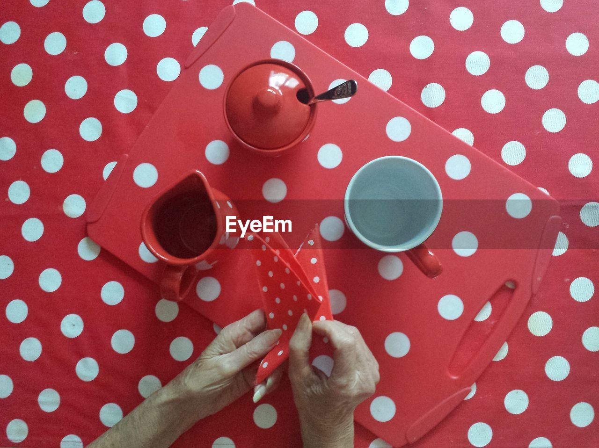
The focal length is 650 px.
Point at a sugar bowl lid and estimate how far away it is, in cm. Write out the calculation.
Position in the image: (269, 104)
Opposite edges: (245, 142), (294, 65)
Size in the image = √((294 − 245)² + (142 − 65)²) = 91 px
True size ≈ 8.4 cm
Distance from the camera = focal length × true size / size in the image = 650 × 8.4 / 91 = 60.0 cm
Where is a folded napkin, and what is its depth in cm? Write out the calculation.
Position in the image: (288, 288)
Opposite edges: (262, 381), (317, 226)
Size in the image = √((317 − 262)² + (381 − 226)²) = 164 px
True size ≈ 15.6 cm
Distance from the camera = focal length × true size / size in the image = 650 × 15.6 / 164 = 61.8 cm
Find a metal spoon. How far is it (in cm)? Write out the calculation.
Position in the image: (337, 92)
Opposite edges: (302, 102), (357, 85)
Size in the image = √((357 − 302)² + (102 − 85)²) = 58 px
True size ≈ 5.1 cm
Distance from the camera = focal length × true size / size in the image = 650 × 5.1 / 58 = 57.2 cm
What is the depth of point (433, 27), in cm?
70.1
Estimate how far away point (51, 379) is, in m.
0.693
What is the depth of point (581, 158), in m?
0.699
